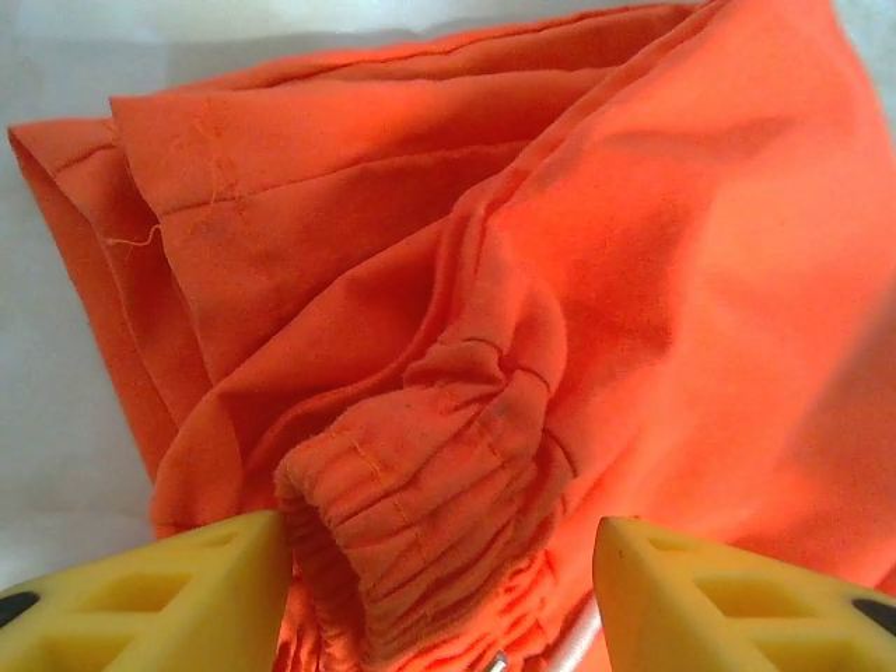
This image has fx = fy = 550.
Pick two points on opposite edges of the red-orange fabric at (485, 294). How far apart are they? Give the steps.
Real span ≈ 14.4 cm
Edge pixels: (428, 43), (563, 631)
Apparent span = √((563 − 428)² + (631 − 43)²) = 603 px
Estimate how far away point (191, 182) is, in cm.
10.3
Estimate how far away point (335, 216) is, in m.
0.113
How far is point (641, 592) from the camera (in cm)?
7.5
